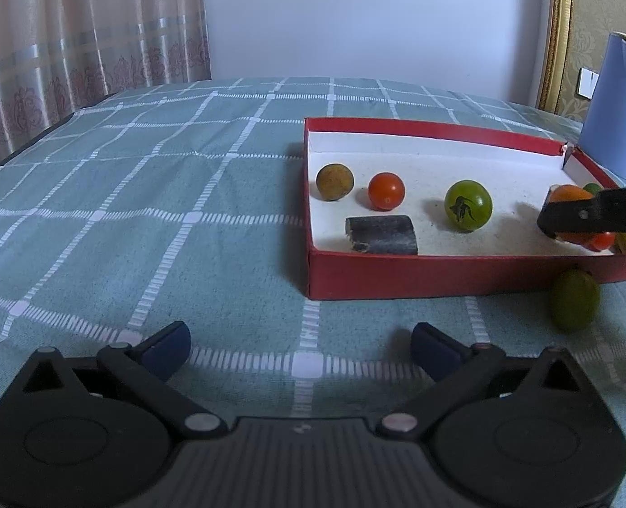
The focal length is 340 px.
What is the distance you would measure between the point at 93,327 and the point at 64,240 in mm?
102

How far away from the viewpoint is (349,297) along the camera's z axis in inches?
6.63

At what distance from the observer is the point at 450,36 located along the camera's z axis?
83.7 centimetres

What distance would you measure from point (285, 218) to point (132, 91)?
0.599 metres

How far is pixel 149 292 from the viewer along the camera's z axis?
170 mm

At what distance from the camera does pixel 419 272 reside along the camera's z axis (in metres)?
0.156

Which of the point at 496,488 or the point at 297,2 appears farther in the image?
the point at 297,2

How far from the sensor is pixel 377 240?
0.520 ft

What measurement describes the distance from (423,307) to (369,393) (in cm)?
5.9

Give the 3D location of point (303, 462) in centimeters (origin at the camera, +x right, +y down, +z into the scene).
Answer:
(-0.1, 3.6, 5.1)

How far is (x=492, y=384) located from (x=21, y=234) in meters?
0.327

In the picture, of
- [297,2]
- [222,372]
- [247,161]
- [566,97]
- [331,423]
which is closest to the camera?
[331,423]

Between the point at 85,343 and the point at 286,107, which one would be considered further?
the point at 286,107

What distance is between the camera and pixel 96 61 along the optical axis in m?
0.682

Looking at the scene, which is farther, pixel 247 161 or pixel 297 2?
pixel 297 2

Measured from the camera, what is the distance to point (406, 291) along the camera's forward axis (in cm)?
16.6

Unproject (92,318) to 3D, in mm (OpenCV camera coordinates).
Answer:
(-119, 36, 151)

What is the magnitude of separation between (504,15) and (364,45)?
490 millimetres

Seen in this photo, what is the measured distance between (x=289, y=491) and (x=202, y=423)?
0.083ft

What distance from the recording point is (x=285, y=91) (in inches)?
18.98

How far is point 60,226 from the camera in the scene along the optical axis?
0.215 m

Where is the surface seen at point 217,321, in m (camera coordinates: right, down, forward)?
(-0.046, 0.033, 0.158)

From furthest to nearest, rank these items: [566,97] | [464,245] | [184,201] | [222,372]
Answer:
1. [566,97]
2. [184,201]
3. [464,245]
4. [222,372]
